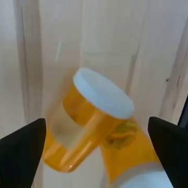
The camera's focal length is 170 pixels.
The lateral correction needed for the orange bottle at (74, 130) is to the left.
